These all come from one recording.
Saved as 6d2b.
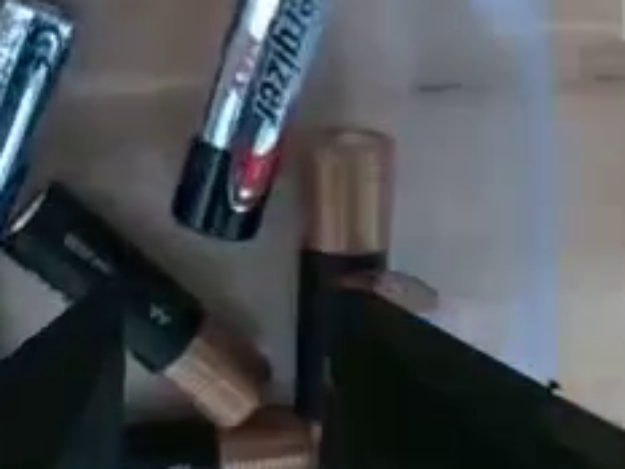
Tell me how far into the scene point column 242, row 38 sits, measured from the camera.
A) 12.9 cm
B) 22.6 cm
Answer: A)
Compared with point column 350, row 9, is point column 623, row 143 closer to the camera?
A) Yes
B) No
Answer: B)
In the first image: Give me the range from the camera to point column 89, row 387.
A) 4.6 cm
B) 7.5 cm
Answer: B)
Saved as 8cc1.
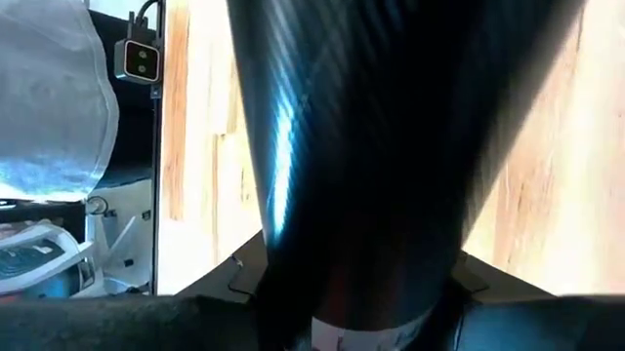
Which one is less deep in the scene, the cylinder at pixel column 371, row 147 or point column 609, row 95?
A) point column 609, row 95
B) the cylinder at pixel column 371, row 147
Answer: B)
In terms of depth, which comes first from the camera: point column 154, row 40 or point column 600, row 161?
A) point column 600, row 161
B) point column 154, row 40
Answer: A)
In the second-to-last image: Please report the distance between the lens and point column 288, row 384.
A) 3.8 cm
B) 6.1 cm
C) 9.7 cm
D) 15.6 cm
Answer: D)
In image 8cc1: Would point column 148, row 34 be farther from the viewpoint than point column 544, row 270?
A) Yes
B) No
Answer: A)
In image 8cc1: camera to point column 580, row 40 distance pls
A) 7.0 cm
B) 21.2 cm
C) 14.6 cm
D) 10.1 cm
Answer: B)
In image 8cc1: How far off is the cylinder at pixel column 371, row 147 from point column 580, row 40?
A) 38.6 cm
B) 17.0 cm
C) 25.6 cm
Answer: C)
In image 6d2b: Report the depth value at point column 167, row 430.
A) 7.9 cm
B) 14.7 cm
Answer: B)
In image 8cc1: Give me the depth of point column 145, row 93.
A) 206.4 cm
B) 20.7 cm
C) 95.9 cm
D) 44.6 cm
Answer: D)
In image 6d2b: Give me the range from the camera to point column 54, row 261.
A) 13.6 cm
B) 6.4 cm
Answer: A)
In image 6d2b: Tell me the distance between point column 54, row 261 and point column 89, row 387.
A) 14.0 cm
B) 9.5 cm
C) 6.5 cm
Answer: C)
